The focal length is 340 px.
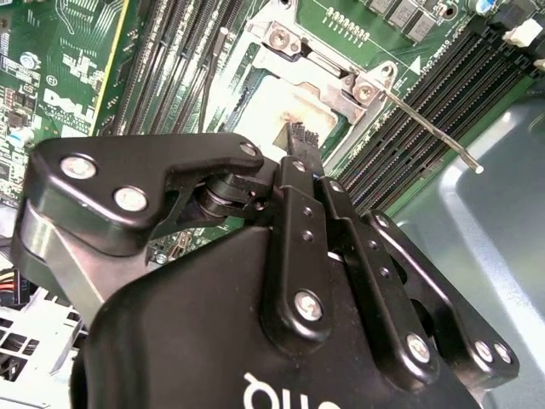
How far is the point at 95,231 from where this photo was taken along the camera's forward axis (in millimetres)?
69

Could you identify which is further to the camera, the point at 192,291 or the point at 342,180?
the point at 342,180

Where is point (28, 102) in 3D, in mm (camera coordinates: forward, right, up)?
(176, -127, 53)

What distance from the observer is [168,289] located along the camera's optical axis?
0.06 meters

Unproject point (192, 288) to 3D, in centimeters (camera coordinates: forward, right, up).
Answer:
(6.6, -1.5, -1.7)

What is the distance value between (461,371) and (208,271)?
7.2cm

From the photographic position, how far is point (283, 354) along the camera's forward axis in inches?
2.51

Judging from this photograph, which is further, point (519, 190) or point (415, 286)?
point (519, 190)

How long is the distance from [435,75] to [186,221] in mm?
134

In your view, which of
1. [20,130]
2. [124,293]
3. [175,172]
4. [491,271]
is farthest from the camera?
[20,130]

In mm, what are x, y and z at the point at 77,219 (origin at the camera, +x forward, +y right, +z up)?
(68, -39, -3)

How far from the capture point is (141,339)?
0.05 m

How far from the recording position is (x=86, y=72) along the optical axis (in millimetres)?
167

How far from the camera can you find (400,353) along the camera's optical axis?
69 millimetres

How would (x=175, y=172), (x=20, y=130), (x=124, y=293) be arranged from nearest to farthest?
(x=124, y=293), (x=175, y=172), (x=20, y=130)

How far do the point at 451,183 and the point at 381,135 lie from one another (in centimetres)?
5.0

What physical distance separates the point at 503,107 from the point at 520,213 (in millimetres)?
57

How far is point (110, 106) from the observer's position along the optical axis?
0.517 feet

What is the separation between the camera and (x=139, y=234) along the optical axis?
71mm

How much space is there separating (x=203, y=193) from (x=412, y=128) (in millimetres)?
119

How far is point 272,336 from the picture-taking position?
65mm

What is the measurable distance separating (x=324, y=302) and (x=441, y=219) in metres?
0.14

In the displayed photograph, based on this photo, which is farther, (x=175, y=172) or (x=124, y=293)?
(x=175, y=172)
